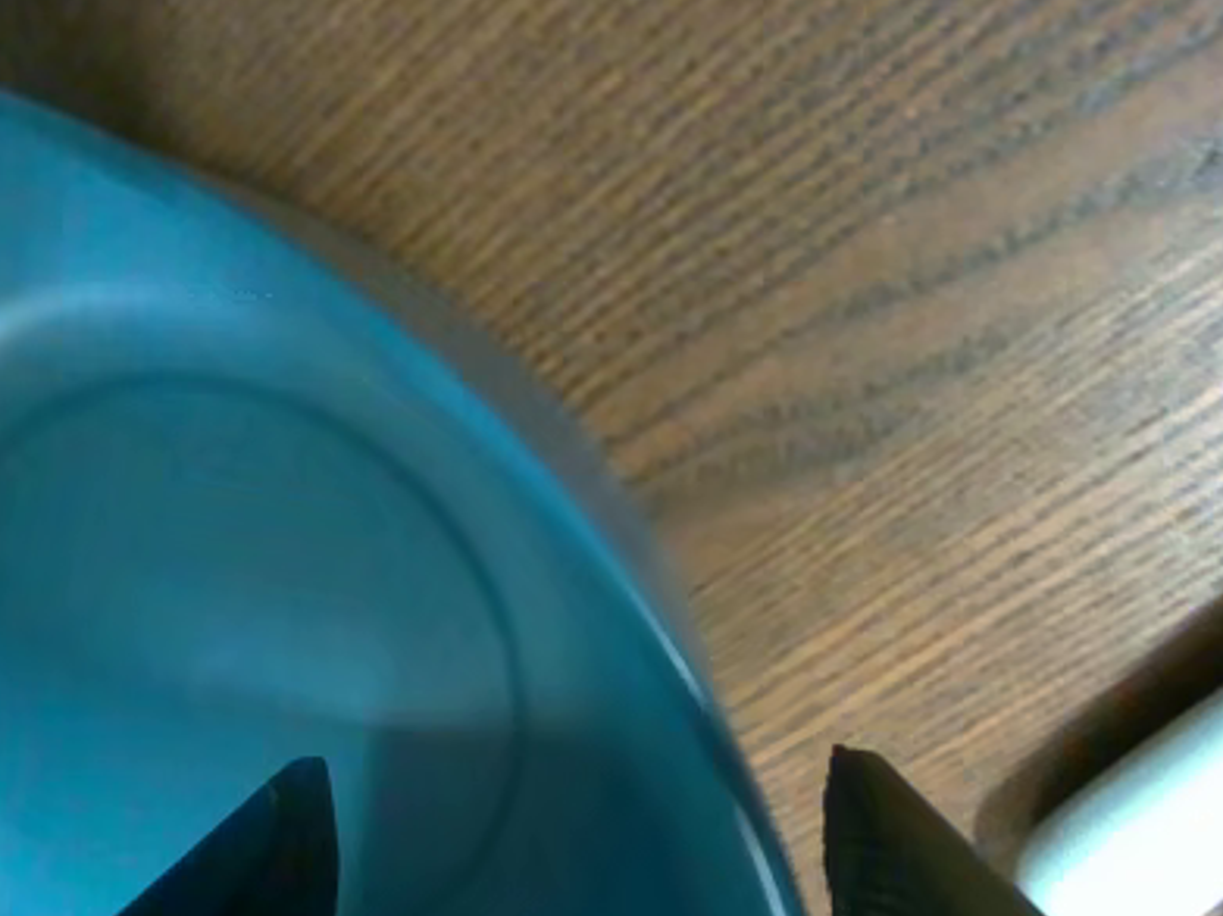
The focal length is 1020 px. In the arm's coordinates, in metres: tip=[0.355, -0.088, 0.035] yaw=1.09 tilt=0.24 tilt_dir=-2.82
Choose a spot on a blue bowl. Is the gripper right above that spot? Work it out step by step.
Blue bowl: at (67, 533)
Going straight down, the gripper lands at: (601, 652)
Gap right in the picture ≈ -0.078 m
Gap up in the picture ≈ 0.008 m
Picture right, in the arm's axes = (cos(yaw), sin(yaw)) = (cos(1.09), sin(1.09)) = (0.462, 0.887)
Picture up, in the arm's axes = (-sin(yaw), cos(yaw)) = (-0.887, 0.462)
Move = gap right * picture right + gap up * picture up = -0.078 * (0.462, 0.887) + 0.008 * (-0.887, 0.462) = (-0.043, -0.065) m
Target = tip + move = (0.355, -0.088) + (-0.043, -0.065) = (0.312, -0.153) m
Length of the move = sqrt((-0.043)^2 + (-0.065)^2) = 0.078 m
Lined up (within 0.02 m)? 0.078 >= 0.02, so no
